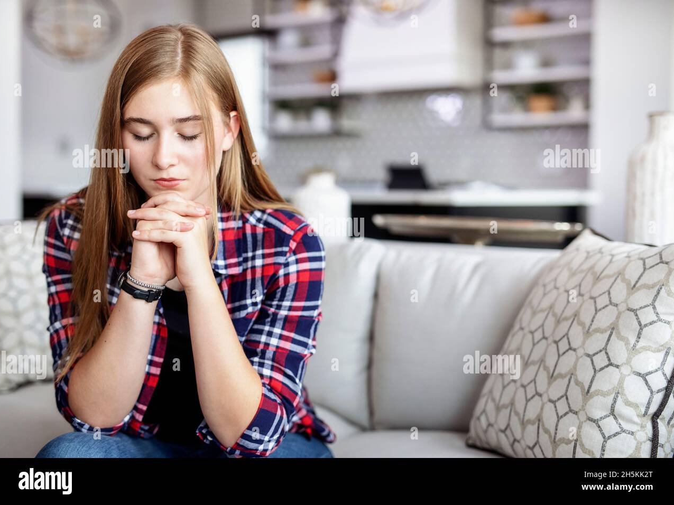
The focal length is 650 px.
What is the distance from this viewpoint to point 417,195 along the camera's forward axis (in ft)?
13.3

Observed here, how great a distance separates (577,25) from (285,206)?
4184 millimetres

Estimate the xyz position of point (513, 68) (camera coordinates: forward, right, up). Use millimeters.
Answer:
(4936, 1341, 1396)

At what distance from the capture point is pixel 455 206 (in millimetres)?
3980

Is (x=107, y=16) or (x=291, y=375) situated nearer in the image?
(x=291, y=375)

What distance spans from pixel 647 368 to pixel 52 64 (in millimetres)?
6149

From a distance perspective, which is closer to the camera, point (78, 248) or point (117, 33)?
point (78, 248)

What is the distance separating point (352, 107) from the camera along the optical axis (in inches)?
228

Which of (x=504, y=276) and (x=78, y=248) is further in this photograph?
(x=504, y=276)

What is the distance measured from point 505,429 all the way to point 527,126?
4.15 m

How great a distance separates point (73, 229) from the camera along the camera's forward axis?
1.18 meters

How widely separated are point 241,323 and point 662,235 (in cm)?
106

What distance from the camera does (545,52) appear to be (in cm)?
493

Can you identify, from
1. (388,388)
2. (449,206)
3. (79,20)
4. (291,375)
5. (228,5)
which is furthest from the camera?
(228,5)

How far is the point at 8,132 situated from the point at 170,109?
2.94 meters

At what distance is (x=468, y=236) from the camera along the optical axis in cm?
232

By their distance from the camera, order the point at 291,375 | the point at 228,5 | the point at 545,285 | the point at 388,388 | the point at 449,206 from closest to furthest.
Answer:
the point at 291,375
the point at 545,285
the point at 388,388
the point at 449,206
the point at 228,5

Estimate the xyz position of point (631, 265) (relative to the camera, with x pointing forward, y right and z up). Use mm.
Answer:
(1112, 505, -22)

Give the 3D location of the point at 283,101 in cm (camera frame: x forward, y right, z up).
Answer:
(596, -49, 139)

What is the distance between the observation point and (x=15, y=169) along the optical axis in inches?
139

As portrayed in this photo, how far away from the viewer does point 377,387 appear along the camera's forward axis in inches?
64.6

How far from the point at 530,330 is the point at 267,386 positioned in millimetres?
560

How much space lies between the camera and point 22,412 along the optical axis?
164 cm
